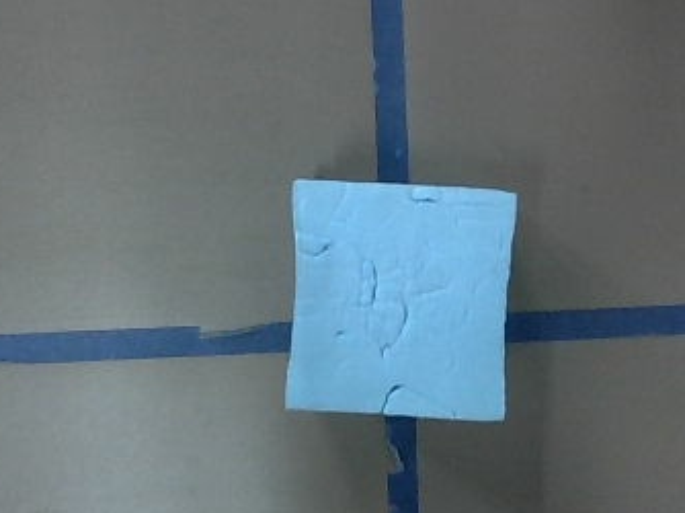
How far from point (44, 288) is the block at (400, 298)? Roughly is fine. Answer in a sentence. My estimate is 127mm.
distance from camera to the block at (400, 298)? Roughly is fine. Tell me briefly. Depth: 245mm.
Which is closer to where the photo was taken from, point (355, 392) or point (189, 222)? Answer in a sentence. That's point (355, 392).
